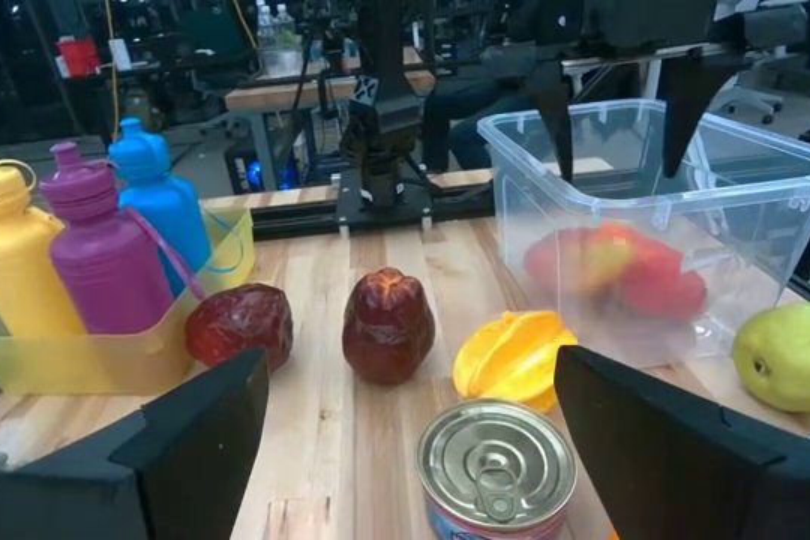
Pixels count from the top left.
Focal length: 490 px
In the robot's wrist image, does the tool tip move up or down to aim at the can at pixel column 495, row 455?
1: down 2: up
1: down
Would the gripper still be short of the can at pixel column 495, row 455 after advancing 0.06 meters in the direction it points?
1: Yes 2: No
1: Yes
To center the gripper on the yellow fruit at pixel column 795, row 339, go left or right?
1: left 2: right
2: right
Q: lateral offset of the can at pixel column 495, row 455 from the end effector's fingertips.
1: right: 0.055 meters 2: left: 0.055 meters
1: right: 0.055 meters
Quick one: depth of the yellow fruit at pixel column 795, row 339?
1: 0.295 meters 2: 0.064 meters 3: 0.137 meters
1: 0.295 meters
